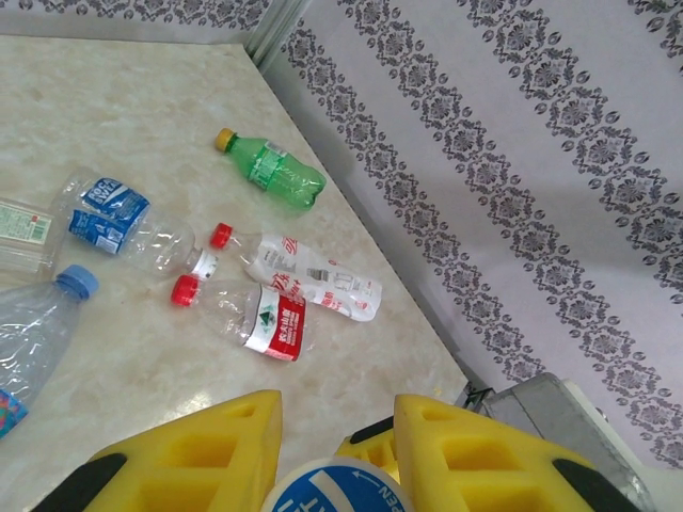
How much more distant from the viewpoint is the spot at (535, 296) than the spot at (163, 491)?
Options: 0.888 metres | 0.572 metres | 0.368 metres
0.572 metres

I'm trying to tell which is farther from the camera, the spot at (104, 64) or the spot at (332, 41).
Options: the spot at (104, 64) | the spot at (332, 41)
the spot at (332, 41)

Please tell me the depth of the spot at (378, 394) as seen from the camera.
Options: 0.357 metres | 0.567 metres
0.567 metres

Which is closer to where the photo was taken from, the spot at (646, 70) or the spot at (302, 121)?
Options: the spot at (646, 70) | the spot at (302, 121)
the spot at (646, 70)

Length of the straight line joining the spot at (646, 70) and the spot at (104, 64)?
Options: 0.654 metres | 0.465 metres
0.654 metres

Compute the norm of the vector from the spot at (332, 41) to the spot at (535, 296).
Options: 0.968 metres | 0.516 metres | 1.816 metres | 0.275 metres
0.516 metres

